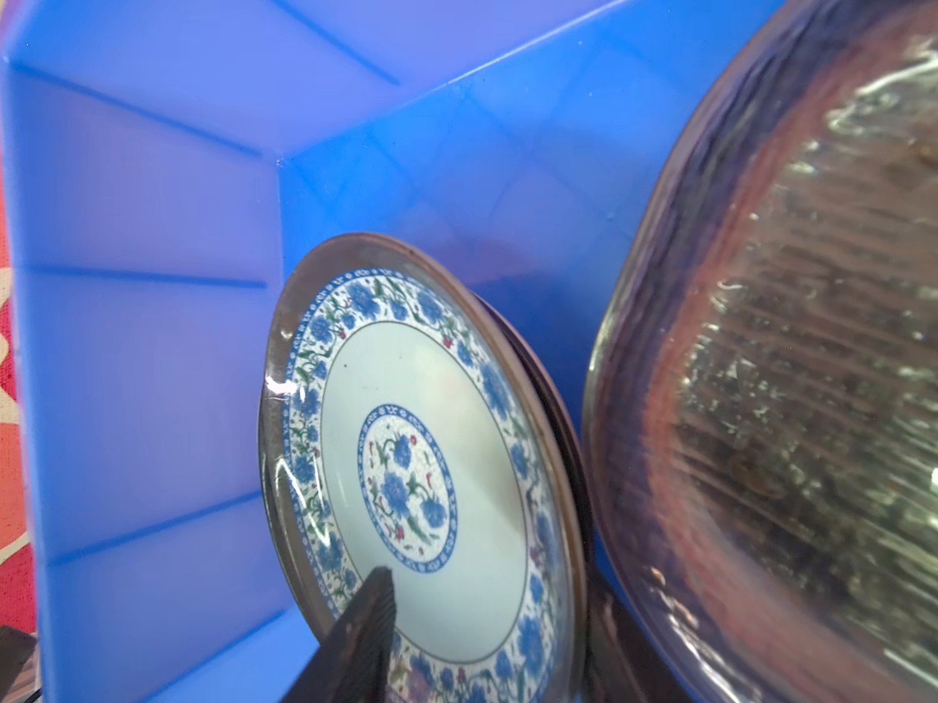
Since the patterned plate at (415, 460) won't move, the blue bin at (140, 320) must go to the right in the image to meet it.
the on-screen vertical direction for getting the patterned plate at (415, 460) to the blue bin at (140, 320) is up
